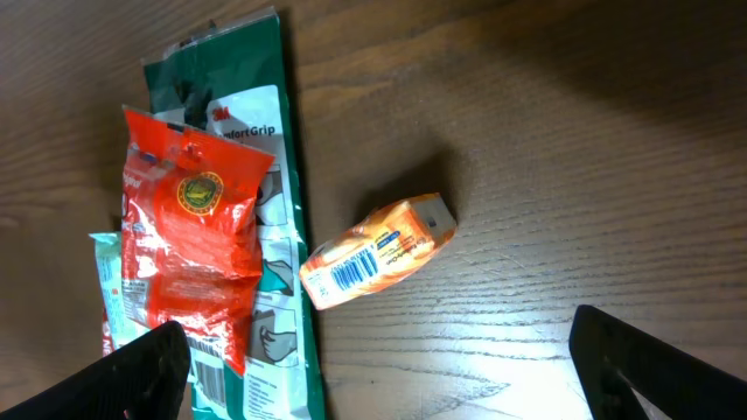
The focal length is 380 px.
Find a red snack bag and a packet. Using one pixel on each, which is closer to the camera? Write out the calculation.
Red snack bag: at (193, 173), depth ≈ 22.4 cm
Packet: at (364, 261), depth ≈ 17.7 cm
Compare the depths: 17.7 < 22.4
Closer to the camera: packet
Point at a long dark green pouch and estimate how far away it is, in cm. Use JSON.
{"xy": [216, 76], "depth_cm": 25.4}
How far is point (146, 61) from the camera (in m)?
0.29
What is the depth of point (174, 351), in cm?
8.9
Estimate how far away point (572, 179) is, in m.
0.18
